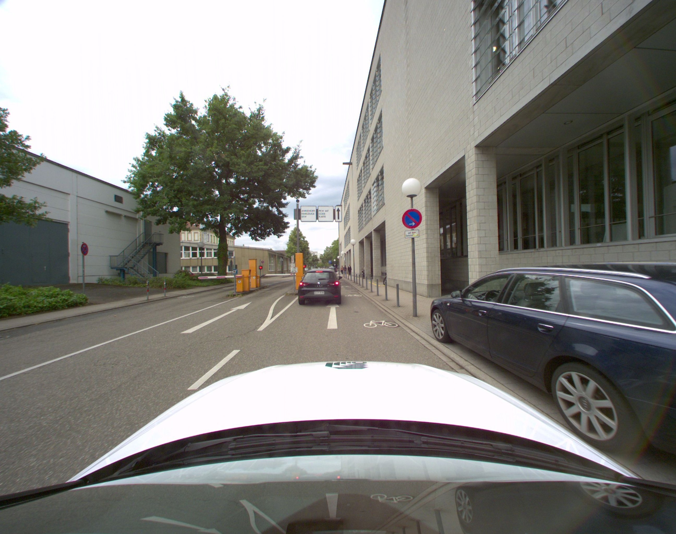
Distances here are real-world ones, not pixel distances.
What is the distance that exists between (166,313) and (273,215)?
20.6 meters

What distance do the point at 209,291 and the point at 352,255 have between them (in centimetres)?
2719

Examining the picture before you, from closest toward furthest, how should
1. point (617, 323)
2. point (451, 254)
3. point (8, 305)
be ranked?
point (617, 323)
point (8, 305)
point (451, 254)

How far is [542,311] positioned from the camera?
2.64m

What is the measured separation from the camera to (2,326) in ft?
23.8

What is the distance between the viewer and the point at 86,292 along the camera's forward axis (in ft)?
47.0

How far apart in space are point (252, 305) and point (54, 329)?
5361 millimetres

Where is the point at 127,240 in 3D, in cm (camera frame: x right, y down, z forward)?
(-1942, -225, 2286)

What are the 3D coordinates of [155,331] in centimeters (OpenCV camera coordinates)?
(-461, 161, 624)

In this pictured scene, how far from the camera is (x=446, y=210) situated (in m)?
15.8

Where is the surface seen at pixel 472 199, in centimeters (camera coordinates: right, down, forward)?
(384, -194, 749)

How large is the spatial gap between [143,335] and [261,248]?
3903 centimetres

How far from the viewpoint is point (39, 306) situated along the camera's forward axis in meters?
9.56

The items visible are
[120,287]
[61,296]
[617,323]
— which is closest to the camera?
[617,323]

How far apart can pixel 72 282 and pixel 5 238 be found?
4441 millimetres

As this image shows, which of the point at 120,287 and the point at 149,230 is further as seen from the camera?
the point at 149,230

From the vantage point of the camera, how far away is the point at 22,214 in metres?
9.61

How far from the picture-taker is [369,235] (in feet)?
88.6

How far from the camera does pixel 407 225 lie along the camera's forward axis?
7.38 metres

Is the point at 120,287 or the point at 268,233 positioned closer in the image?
the point at 120,287

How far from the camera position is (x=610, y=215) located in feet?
21.8

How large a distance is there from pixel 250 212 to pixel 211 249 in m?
19.2
